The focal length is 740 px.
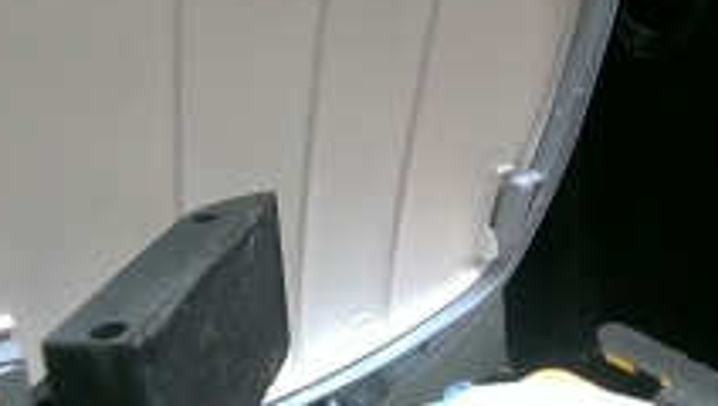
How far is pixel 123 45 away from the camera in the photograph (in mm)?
142

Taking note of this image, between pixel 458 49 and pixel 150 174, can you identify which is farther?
pixel 458 49

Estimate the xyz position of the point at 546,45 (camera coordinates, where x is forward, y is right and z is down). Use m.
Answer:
(0.214, 0.056, -0.047)

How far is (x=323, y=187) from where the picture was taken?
0.193 metres

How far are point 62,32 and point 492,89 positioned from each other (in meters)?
0.117

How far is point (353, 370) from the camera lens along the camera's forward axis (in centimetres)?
22.9

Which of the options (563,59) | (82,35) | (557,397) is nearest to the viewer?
(82,35)

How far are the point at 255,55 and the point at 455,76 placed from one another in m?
0.062

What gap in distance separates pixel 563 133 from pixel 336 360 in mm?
101

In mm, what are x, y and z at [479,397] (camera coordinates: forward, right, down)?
(247, 41, 66)

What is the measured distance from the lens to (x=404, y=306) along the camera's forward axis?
0.240 metres

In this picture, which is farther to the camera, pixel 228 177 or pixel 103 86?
pixel 228 177

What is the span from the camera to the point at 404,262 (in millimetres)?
230

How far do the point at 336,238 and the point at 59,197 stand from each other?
77mm

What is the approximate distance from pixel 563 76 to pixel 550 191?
0.041m

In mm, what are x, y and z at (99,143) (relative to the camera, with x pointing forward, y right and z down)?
(149, -48, -11)

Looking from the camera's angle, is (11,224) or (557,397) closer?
(11,224)

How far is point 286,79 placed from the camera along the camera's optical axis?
6.63 inches

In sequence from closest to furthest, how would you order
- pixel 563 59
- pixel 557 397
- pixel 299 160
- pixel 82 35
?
1. pixel 82 35
2. pixel 299 160
3. pixel 563 59
4. pixel 557 397

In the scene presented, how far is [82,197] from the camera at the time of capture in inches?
6.00

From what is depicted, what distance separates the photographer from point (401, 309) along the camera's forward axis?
0.240 metres

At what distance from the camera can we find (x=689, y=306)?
140.8cm

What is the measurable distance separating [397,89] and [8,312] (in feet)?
0.323
